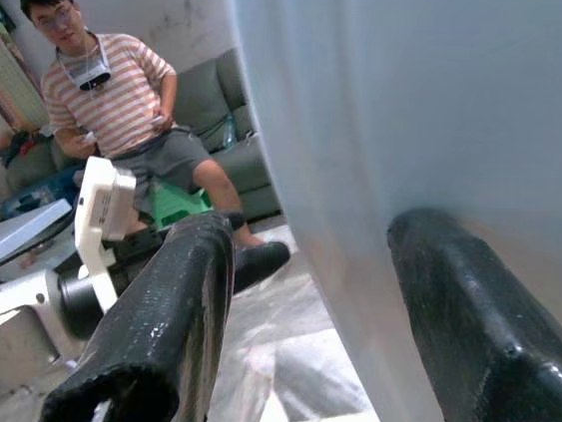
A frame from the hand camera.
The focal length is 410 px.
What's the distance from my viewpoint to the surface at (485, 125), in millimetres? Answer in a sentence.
In camera coordinates, the surface at (485, 125) has a depth of 84 mm.

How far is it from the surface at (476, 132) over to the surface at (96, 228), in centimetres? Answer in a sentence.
The segment joining the surface at (476, 132) and the surface at (96, 228) has a length of 22.9 cm.

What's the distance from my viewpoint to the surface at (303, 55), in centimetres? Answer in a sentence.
The surface at (303, 55) lies at roughly 8.5 cm from the camera.

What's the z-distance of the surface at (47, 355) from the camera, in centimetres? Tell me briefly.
The surface at (47, 355) is at a depth of 26.2 cm.

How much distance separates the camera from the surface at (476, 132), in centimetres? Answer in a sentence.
In this image, the depth of the surface at (476, 132) is roughly 8.5 cm.

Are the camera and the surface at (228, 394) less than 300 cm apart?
yep

